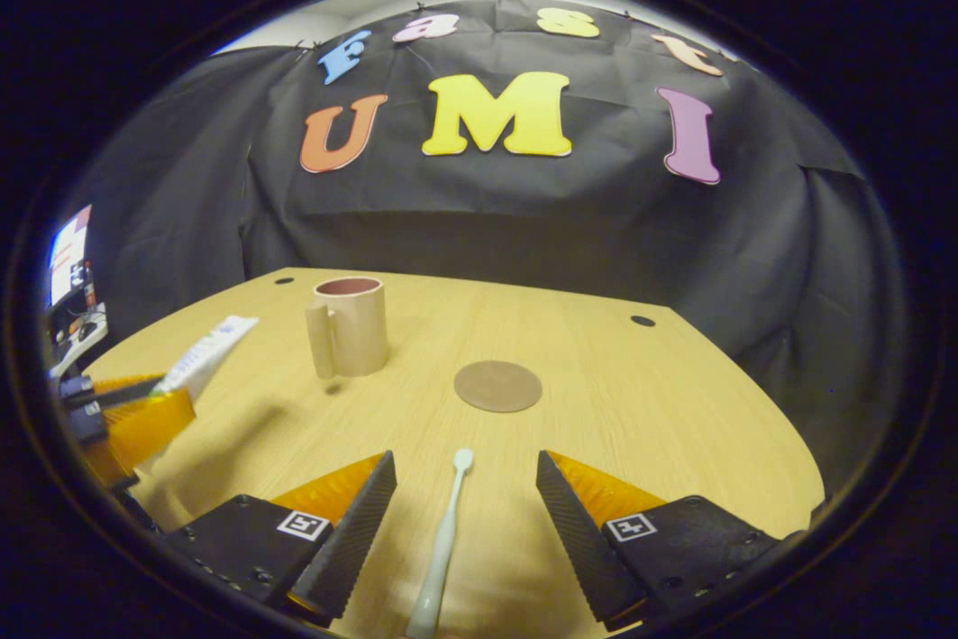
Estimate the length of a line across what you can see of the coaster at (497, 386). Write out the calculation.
Actual span ≈ 9.7 cm
Edge pixels: (454, 386), (542, 386)
Span in pixels = 542 − 454 = 88 px
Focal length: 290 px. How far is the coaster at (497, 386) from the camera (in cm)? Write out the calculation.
Distance from the camera = focal length × actual span ÷ span in pixels = 290 × 9.7 ÷ 88 = 32.0 cm
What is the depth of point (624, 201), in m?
0.518
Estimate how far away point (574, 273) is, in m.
0.649
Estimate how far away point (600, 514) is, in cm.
8.1
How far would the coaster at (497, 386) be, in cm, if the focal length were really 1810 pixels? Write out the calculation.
Distance from the camera = focal length × actual span ÷ span in pixels = 1810 × 9.7 ÷ 88 = 199.5 cm
